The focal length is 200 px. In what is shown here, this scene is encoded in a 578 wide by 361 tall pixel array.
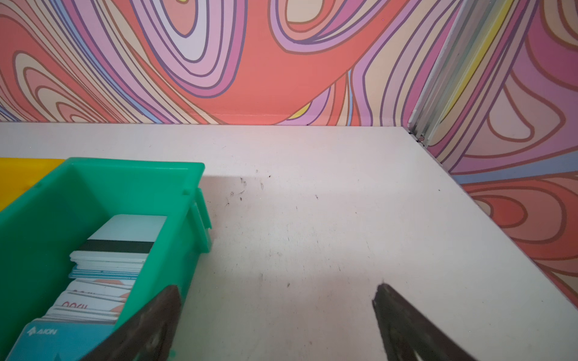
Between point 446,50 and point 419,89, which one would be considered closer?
point 446,50

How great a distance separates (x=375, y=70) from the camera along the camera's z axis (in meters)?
0.385

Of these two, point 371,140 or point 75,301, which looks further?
point 371,140

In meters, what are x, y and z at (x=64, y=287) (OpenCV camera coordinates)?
(-0.184, 0.082, 0.155)

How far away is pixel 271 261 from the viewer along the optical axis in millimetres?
198

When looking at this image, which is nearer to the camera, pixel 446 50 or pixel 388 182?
pixel 388 182

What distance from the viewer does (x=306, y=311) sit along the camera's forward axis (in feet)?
0.553

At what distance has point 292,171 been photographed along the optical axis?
30.0cm

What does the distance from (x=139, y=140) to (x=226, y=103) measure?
0.168 meters

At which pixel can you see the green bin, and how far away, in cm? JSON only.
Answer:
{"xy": [133, 163], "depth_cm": 16.8}

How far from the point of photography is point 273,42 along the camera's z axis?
34.9 cm

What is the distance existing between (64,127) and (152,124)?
0.155 metres

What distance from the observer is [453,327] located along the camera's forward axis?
17.1 centimetres

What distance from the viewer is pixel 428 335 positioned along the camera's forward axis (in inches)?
2.57

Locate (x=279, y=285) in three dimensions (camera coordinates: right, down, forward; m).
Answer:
(-0.009, 0.088, 0.182)

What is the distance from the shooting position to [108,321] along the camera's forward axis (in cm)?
13.9

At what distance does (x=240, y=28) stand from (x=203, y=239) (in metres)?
0.327

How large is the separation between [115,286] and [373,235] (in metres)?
0.245
